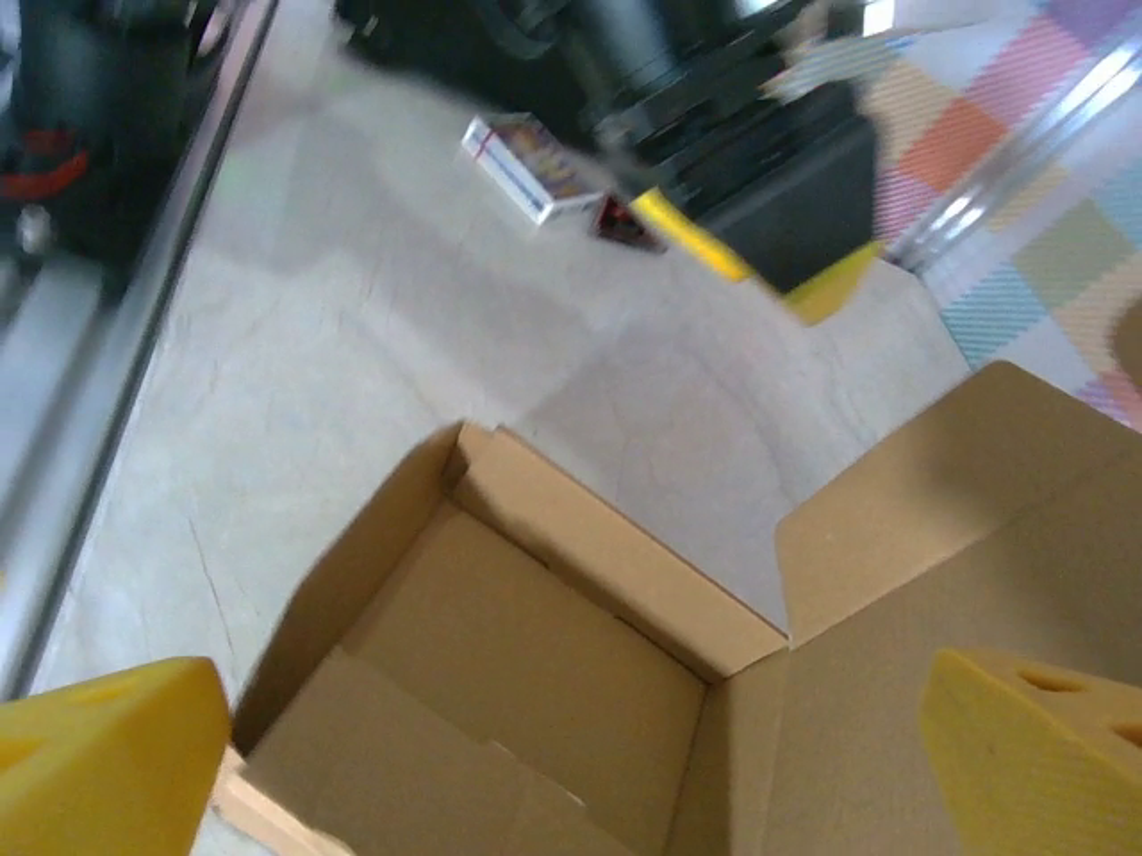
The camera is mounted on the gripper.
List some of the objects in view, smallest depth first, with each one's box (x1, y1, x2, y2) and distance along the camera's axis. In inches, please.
open cardboard box: [234, 364, 1142, 856]; 10.9 in
colorful checkered cloth: [787, 0, 1142, 430]; 28.1 in

